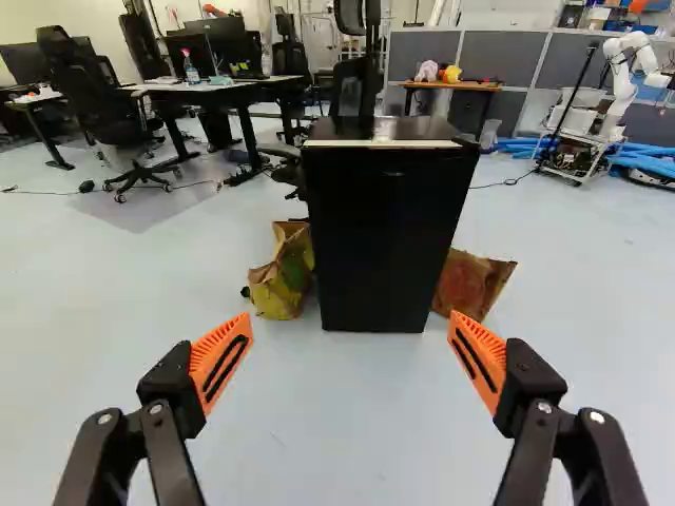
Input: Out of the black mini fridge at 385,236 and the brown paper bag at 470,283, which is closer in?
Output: the black mini fridge
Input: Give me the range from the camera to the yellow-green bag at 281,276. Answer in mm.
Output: ~1136 mm
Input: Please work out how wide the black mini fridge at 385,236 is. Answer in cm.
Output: ~44.3 cm
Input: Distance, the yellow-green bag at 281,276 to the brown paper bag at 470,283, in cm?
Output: ~84.2 cm
